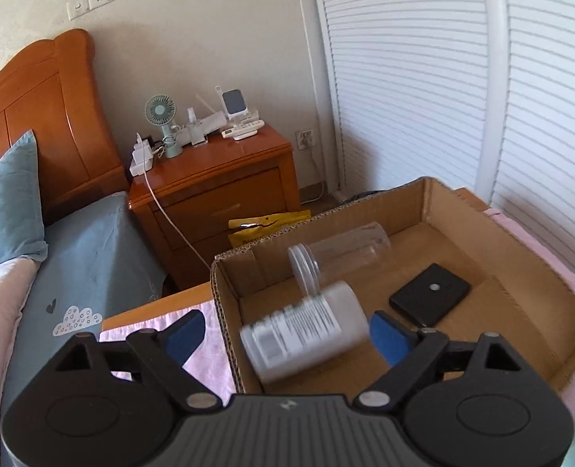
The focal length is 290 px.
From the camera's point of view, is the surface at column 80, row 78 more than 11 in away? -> Yes
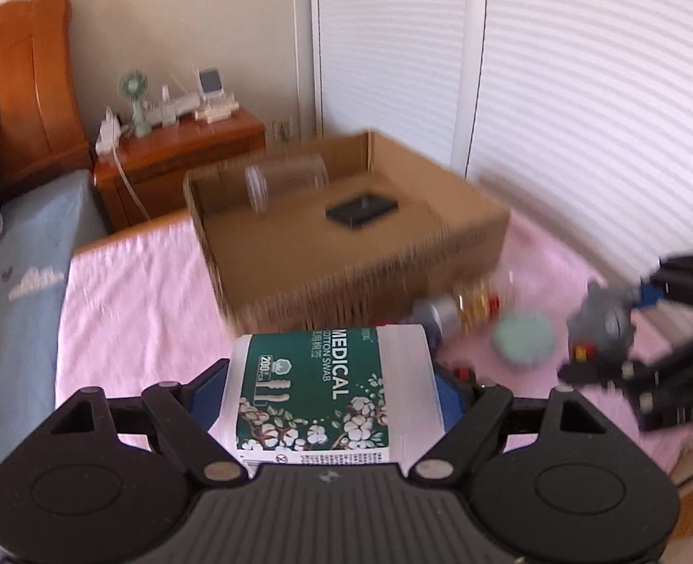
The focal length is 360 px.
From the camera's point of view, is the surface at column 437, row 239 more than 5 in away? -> Yes
